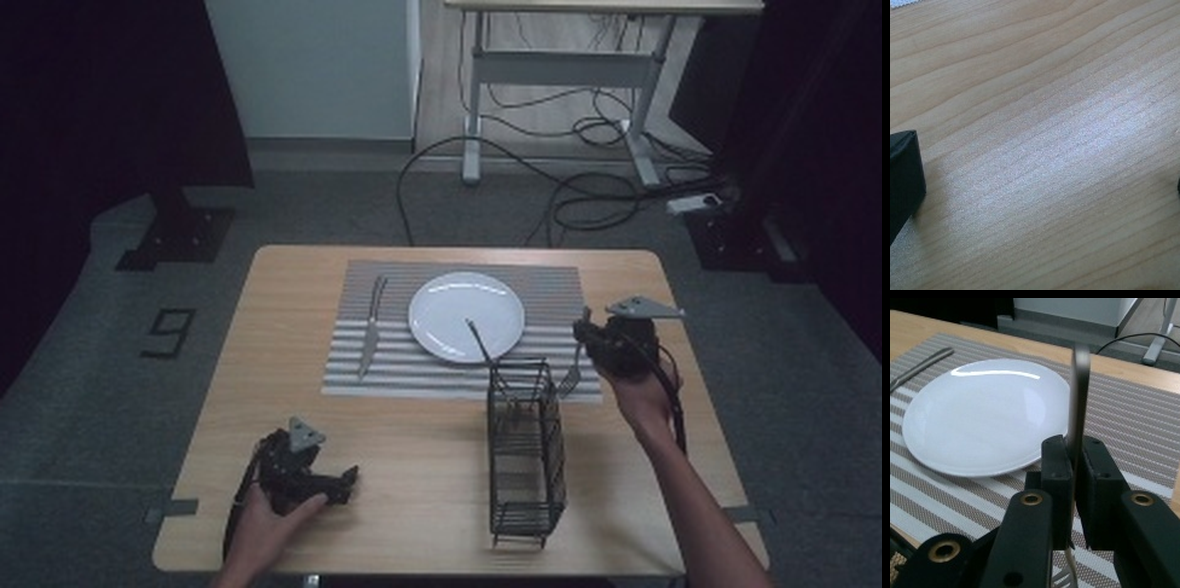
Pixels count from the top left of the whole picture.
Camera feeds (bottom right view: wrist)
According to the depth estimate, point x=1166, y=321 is sixty inches from the camera.
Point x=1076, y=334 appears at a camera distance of sixty-seven inches.
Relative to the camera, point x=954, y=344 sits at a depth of eighteen inches.
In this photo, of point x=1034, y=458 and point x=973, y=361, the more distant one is point x=973, y=361.
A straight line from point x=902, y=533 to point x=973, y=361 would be eleven inches long.
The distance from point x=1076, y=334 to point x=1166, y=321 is twenty-one inches.
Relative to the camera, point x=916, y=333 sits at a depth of twenty inches.
